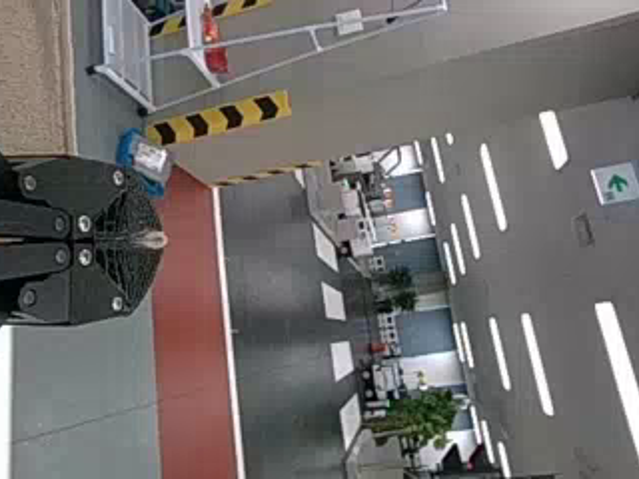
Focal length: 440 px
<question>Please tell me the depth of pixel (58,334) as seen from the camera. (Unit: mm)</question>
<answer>Maybe 1478 mm.</answer>
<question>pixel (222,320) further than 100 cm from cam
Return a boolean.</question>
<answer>true</answer>
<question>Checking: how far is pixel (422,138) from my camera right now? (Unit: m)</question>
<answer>It's about 2.698 m away.</answer>
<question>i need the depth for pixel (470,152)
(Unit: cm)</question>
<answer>Roughly 745.8 cm.</answer>
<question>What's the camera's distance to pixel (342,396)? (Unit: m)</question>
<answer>I'd estimate 6.416 m.</answer>
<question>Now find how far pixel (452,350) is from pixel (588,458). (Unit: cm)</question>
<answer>Best guess: 918.6 cm.</answer>
